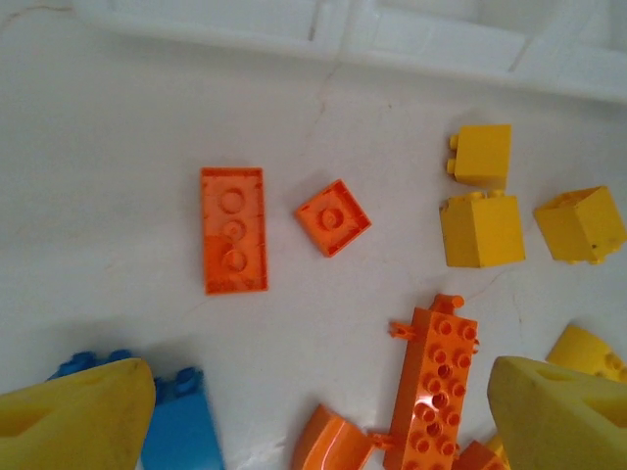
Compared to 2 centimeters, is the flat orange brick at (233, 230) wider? Yes
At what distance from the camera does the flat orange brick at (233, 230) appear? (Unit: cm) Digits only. 19.5
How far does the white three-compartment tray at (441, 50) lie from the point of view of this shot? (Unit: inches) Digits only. 8.1
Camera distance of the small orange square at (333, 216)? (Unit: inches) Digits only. 8.5
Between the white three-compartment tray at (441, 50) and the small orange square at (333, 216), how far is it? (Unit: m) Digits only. 0.107
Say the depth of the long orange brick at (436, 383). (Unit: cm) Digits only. 21.3
